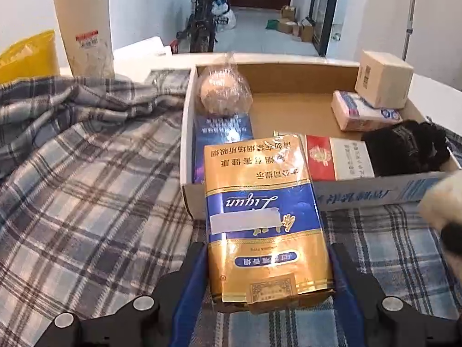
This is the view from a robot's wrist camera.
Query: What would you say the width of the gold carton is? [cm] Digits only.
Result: 4.8
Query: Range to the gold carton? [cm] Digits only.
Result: 12.0
